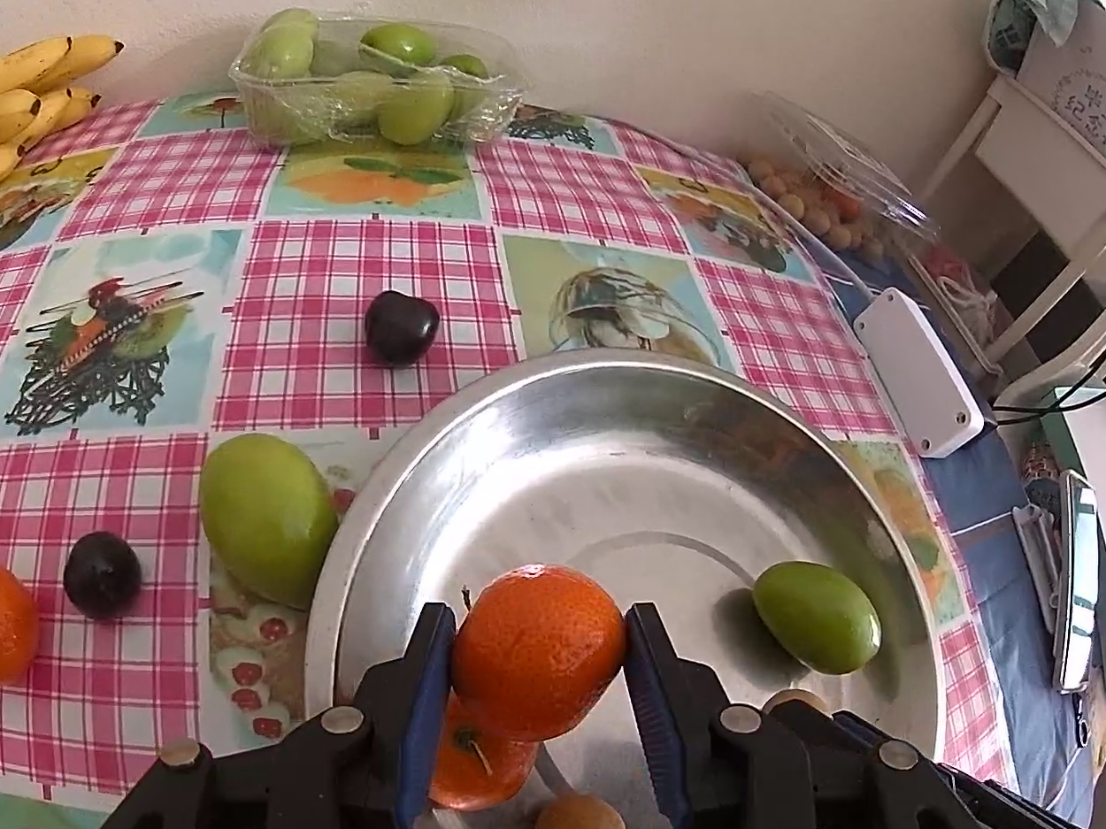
(1) Is the green fruit at pixel (824, 620) farther from the camera or closer to it than the tangerine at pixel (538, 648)?
Solution: farther
(2) Take the green fruit at pixel (824, 620) as the reference point: in the frame, is the steel bowl at pixel (656, 476) up or down from it?
Solution: up
(3) Looking at the gripper camera image, is the tangerine narrower than 1 cm? Yes or no?
Solution: no
(4) Which way in the image, up or down, should the robot move the tangerine to put it at the steel bowl at pixel (656, 476)?
Solution: up
